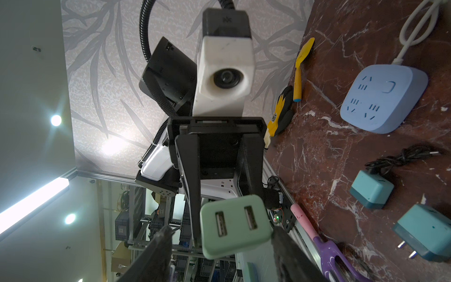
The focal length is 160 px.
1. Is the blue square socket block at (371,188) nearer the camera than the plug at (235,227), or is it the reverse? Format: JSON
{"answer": "plug"}
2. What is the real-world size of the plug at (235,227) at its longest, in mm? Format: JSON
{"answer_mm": 39}
